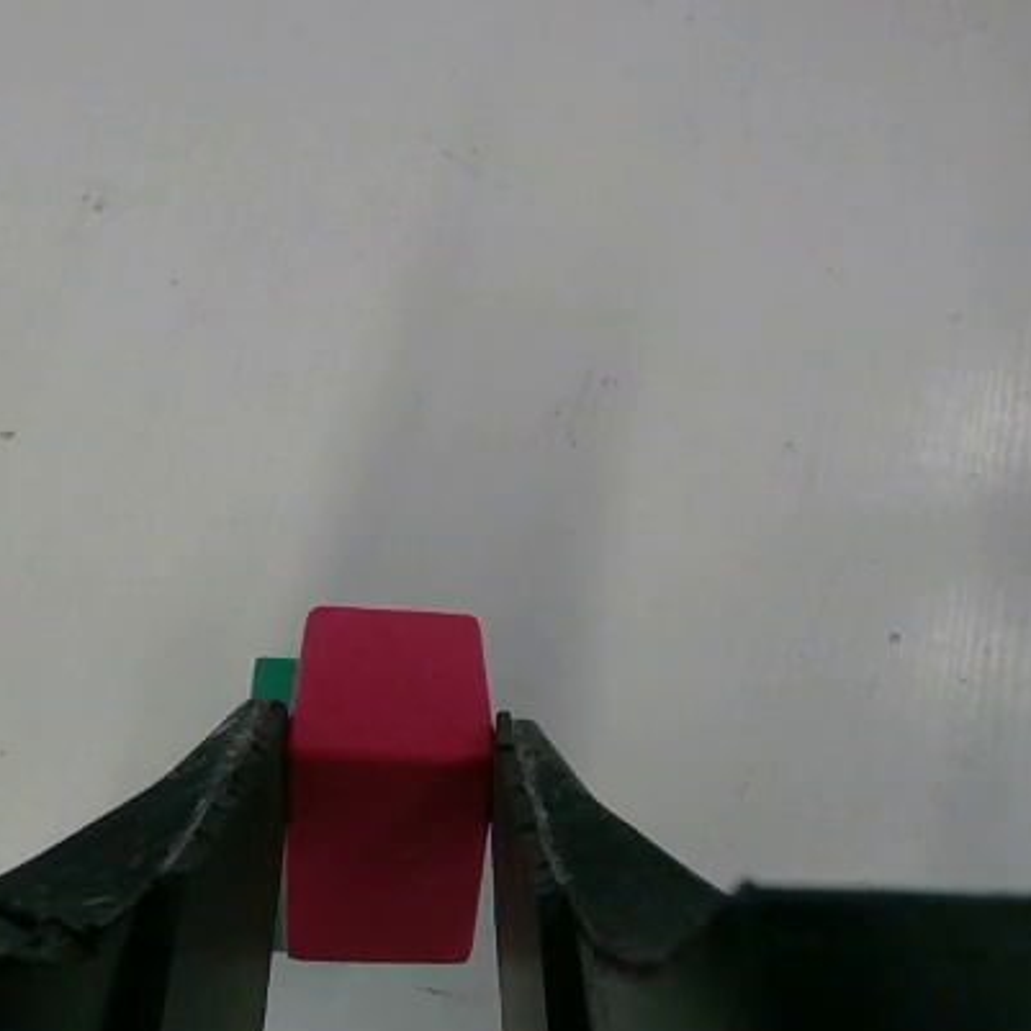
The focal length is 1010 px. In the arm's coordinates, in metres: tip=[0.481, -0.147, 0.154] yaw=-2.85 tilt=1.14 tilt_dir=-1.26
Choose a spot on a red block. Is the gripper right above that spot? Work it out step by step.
Red block: pixel (394, 726)
Where the gripper would land: (390, 739)
Offset right in the picture ≈ 0.001 m
Offset up in the picture ≈ 0.003 m
Picture right, in the arm's axes = (cos(yaw), sin(yaw)) = (cos(-2.85), sin(-2.85)) = (-0.958, -0.287)
Picture up, in the arm's axes = (-sin(yaw), cos(yaw)) = (0.287, -0.958)
Move = offset right × picture right + offset up × picture up = 0.001 × (-0.958, -0.287) + 0.003 × (0.287, -0.958) = (0.000, -0.003) m
Target = tip + move = (0.481, -0.147) + (0.000, -0.003) = (0.481, -0.150) m
Length of the move = √(0.000² + (-0.003)²) = 0.003 m
Lined up (within 0.02 m)? 0.003 < 0.02, so yes
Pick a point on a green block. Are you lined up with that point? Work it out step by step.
Green block: pixel (273, 674)
Where the gripper would land: (390, 739)
Offset right in the picture ≈ -0.029 m
Offset up in the picture ≈ 0.023 m
Picture right, in the arm's axes = (cos(yaw), sin(yaw)) = (cos(-2.85), sin(-2.85)) = (-0.958, -0.287)
Picture up, in the arm's axes = (-sin(yaw), cos(yaw)) = (0.287, -0.958)
Move = offset right × picture right + offset up × picture up = -0.029 × (-0.958, -0.287) + 0.023 × (0.287, -0.958) = (0.034, -0.014) m
Target = tip + move = (0.481, -0.147) + (0.034, -0.014) = (0.515, -0.161) m
Length of the move = √(0.034² + (-0.014)²) = 0.037 m
Lined up (within 0.02 m)? 0.037 ≥ 0.02, so no
